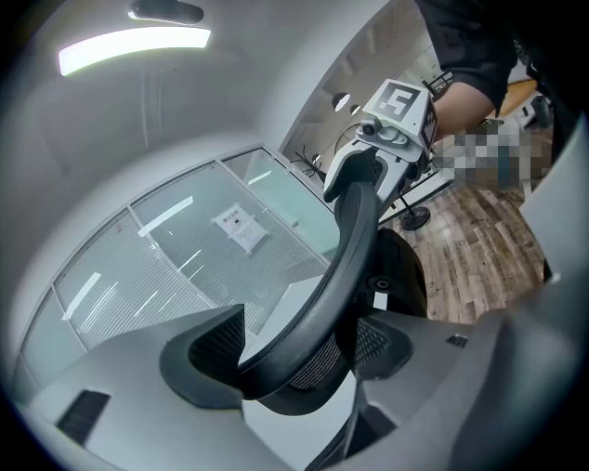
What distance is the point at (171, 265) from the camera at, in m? 0.830 metres
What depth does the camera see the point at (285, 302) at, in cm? 106.0 centimetres
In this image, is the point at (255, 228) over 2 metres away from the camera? no
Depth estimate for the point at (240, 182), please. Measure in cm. 147.1 centimetres
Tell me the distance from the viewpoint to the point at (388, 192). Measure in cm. 16.0 centimetres
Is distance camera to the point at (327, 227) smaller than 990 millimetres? no
